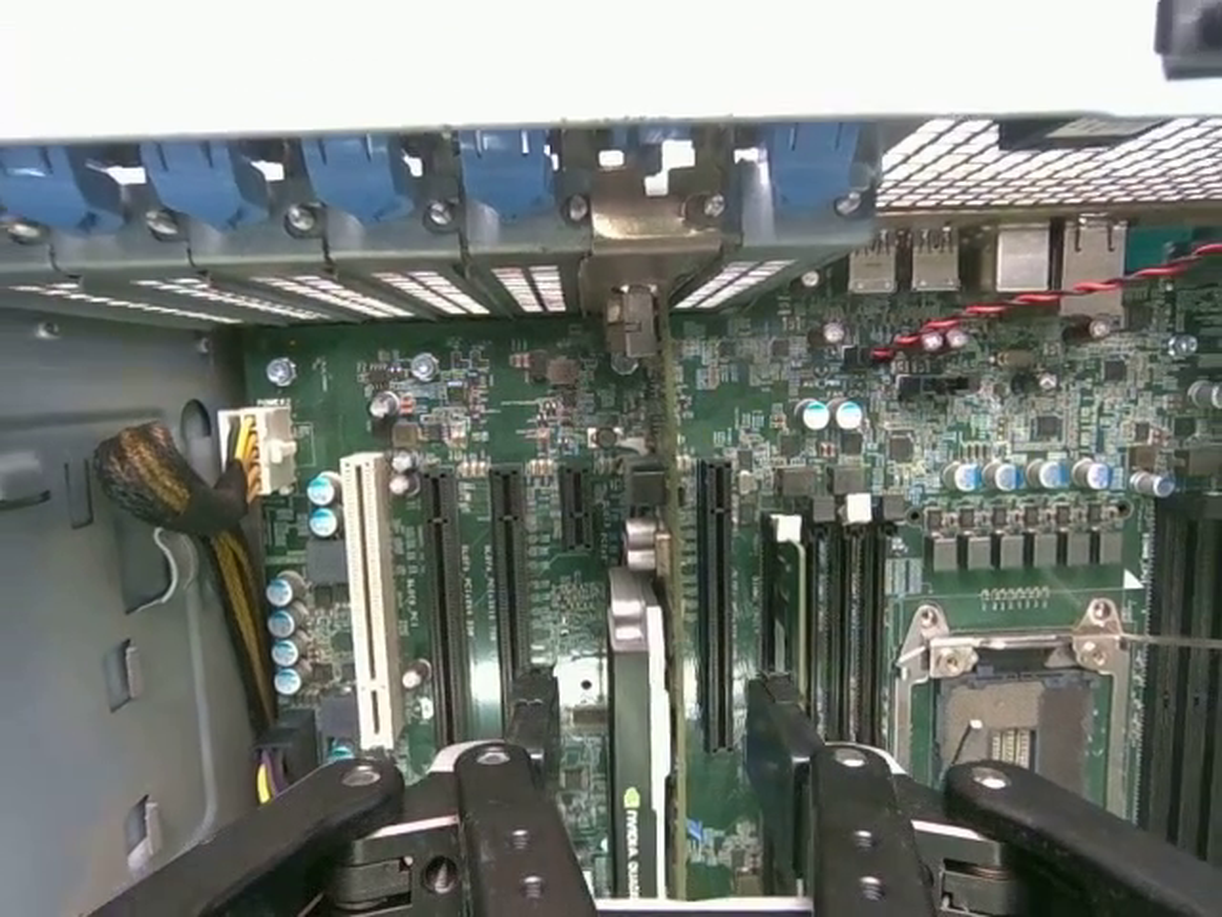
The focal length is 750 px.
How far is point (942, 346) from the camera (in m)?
0.217
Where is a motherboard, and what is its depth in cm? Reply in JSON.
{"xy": [909, 530], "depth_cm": 23.1}
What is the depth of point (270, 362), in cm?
21.9
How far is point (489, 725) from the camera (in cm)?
23.2
